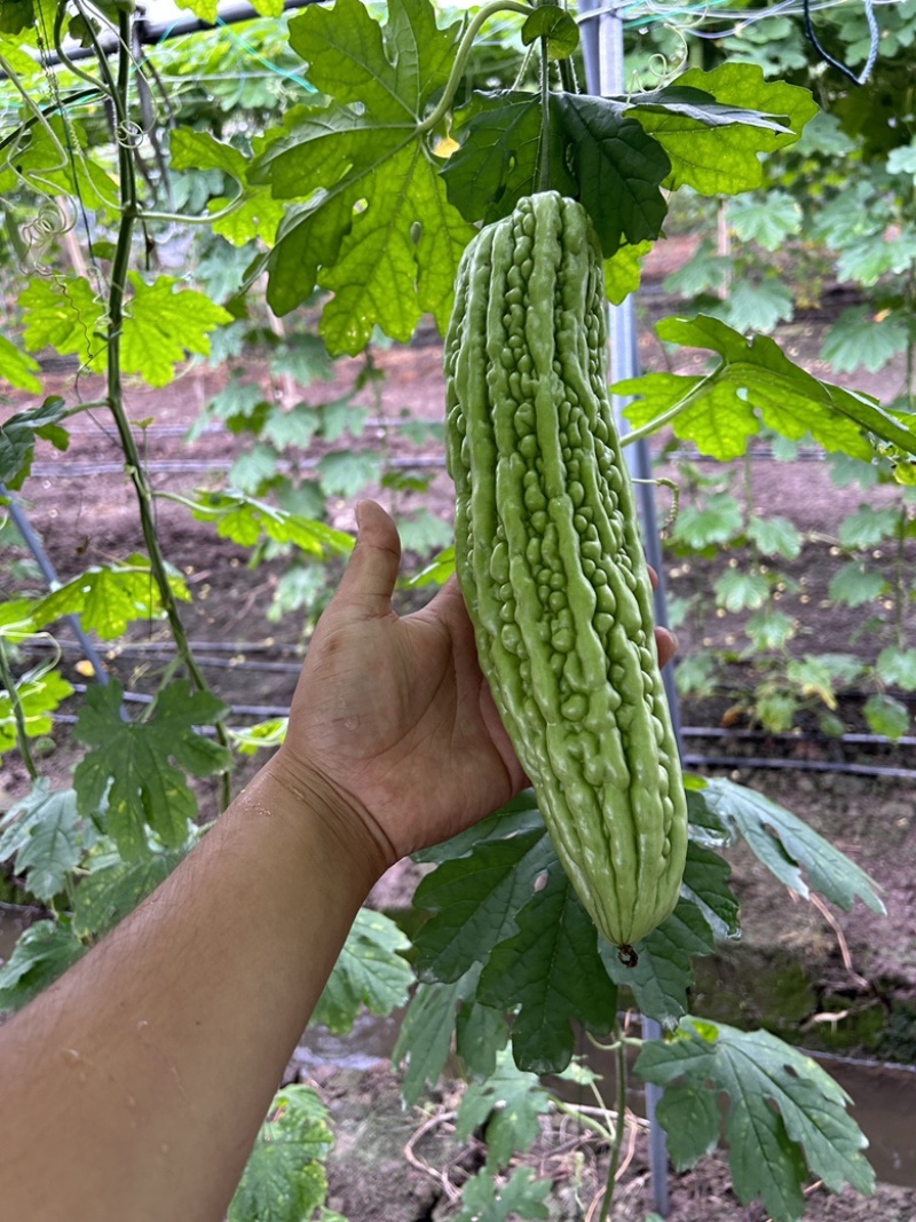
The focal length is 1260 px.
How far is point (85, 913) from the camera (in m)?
0.72
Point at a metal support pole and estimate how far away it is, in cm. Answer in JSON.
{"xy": [640, 471], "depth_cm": 77.5}
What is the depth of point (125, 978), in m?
0.51
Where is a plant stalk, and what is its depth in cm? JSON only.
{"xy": [113, 385], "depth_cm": 67.5}
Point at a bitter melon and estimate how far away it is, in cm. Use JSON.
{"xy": [561, 559], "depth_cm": 50.5}
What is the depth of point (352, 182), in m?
0.59
